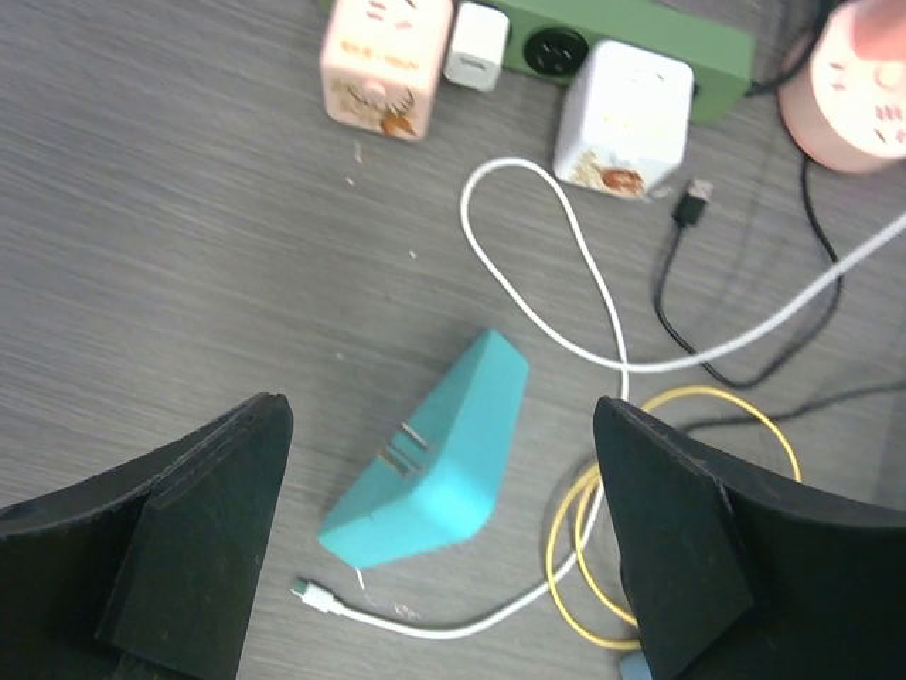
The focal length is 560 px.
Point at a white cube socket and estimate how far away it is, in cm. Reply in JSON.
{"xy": [624, 121], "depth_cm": 28.1}
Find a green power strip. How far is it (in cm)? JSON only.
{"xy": [564, 29], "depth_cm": 29.3}
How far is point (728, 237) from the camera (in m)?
0.35
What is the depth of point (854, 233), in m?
0.37
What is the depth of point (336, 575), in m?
0.32
